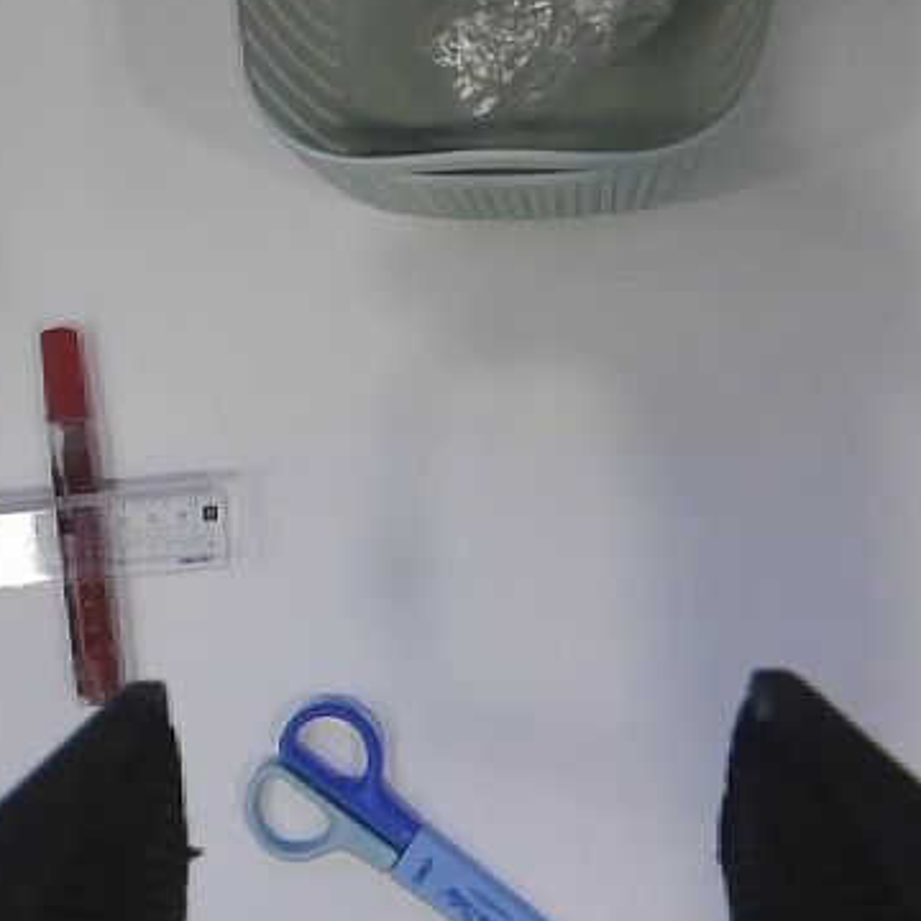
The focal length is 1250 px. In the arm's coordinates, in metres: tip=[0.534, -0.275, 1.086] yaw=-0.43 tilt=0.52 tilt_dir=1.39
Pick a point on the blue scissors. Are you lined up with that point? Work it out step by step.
Blue scissors: pixel (377, 827)
Where the gripper would land: (554, 587)
Gap right in the picture ≈ -0.059 m
Gap up in the picture ≈ -0.076 m
Picture right, in the arm's axes = (cos(yaw), sin(yaw)) = (cos(-0.43), sin(-0.43)) = (0.909, -0.417)
Picture up, in the arm's axes = (-sin(yaw), cos(yaw)) = (0.417, 0.909)
Move = gap right · picture right + gap up · picture up = -0.059 · (0.909, -0.417) + (-0.076) · (0.417, 0.909) = (-0.085, -0.044) m
Target = tip + move = (0.534, -0.275) + (-0.085, -0.044) = (0.449, -0.319) m
Distance to move = √((-0.085)² + (-0.044)²) = 0.096 m
Lined up (within 0.02 m)? 0.096 ≥ 0.02, so no
